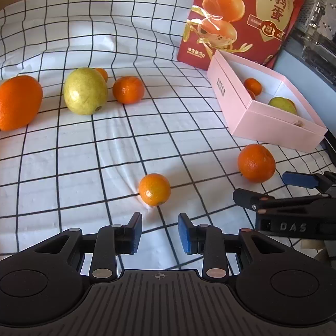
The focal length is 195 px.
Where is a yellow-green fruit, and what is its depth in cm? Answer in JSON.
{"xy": [85, 90], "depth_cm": 20.7}
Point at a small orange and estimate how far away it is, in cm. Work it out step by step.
Pixel: (154, 189)
Edge pixels: (147, 174), (161, 204)
Apparent size = sqrt((161 - 147)^2 + (204 - 174)^2) = 33 px
Physical size ≈ 3.0 cm
Distance = focal length * physical size / apparent size = 195 * 3.0 / 33 = 17.7 cm
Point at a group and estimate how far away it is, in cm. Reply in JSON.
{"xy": [129, 89], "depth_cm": 24.7}
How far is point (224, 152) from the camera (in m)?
0.250
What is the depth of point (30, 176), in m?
0.179
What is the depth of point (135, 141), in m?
0.233
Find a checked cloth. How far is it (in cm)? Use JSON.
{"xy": [60, 165], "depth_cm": 19.4}
